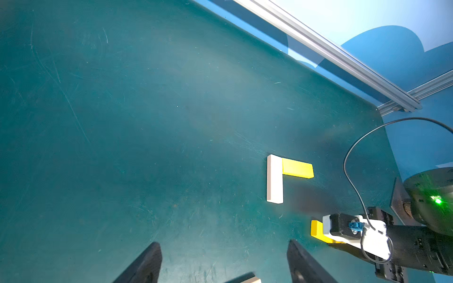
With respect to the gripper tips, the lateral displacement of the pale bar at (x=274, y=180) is nine centimetres right.
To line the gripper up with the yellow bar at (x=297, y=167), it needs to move fifteen centimetres right.
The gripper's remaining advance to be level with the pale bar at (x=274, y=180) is seventeen centimetres.
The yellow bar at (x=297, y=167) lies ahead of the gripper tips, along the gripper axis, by twenty-one centimetres.
